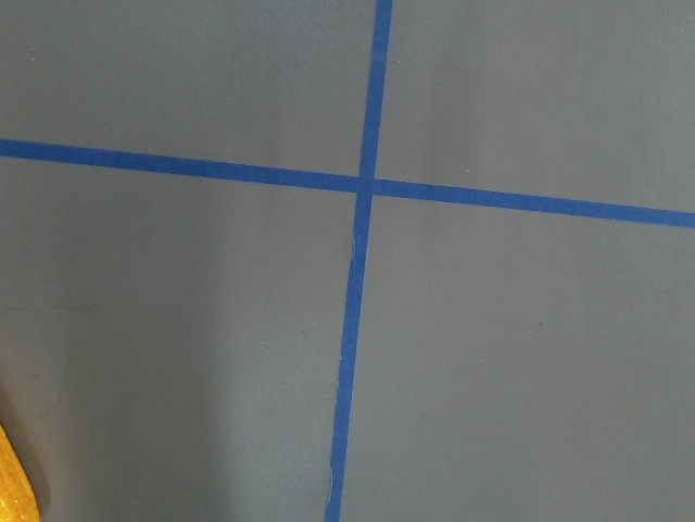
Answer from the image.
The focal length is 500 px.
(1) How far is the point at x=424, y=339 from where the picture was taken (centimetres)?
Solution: 32.4
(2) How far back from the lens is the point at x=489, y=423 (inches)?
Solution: 13.1
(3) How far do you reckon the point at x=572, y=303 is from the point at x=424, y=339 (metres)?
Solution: 0.103
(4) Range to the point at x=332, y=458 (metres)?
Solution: 0.323
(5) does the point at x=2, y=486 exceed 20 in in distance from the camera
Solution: No
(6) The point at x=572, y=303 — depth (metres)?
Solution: 0.333
